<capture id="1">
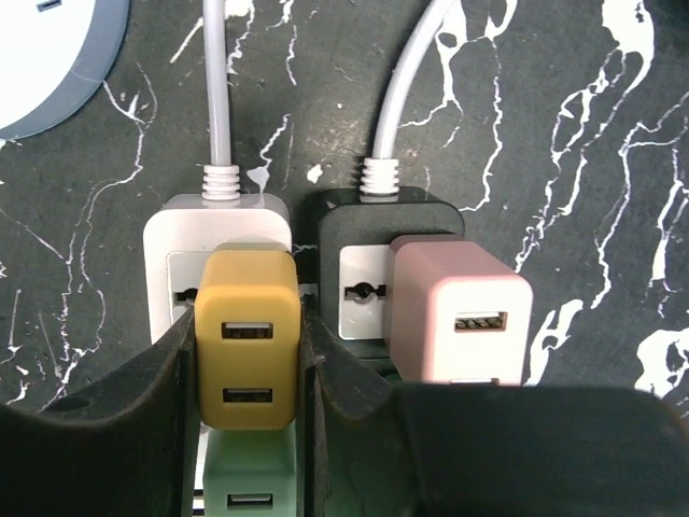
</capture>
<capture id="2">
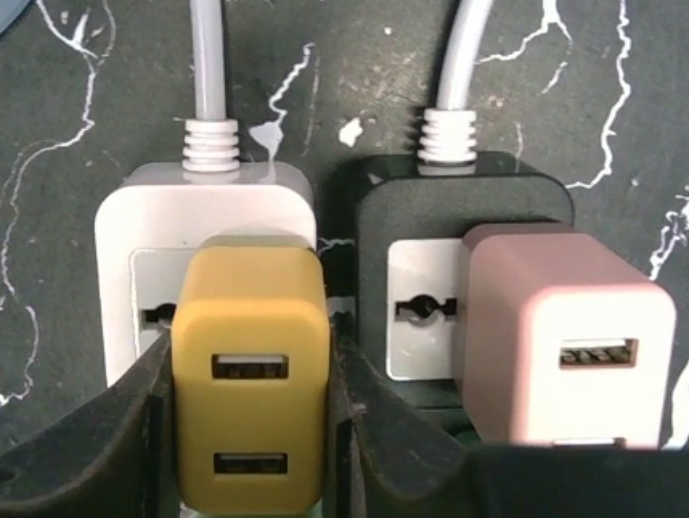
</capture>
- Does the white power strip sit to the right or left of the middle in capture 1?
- Left
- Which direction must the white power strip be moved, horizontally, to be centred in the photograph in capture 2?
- Right
